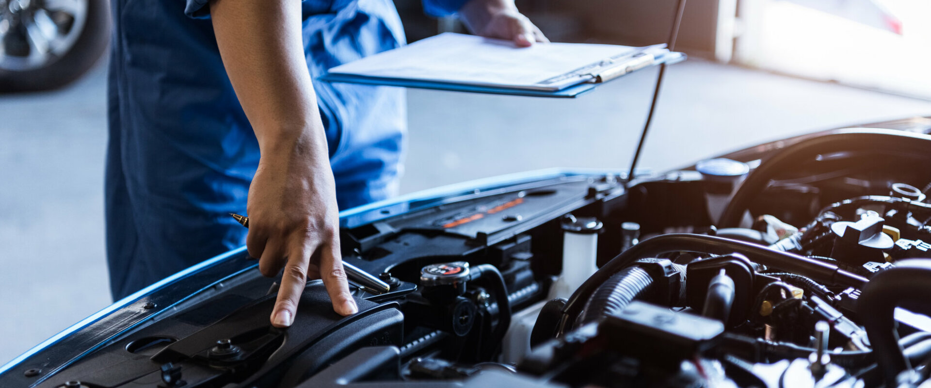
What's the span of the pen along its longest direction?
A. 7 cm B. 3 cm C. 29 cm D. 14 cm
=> D
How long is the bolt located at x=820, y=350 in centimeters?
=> 4 cm
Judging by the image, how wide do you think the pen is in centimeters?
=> 1 cm
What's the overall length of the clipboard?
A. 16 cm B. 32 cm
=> B
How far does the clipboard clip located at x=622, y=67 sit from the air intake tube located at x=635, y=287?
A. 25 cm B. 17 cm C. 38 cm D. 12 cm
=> A
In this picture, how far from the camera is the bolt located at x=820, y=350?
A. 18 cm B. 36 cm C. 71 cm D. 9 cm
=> C
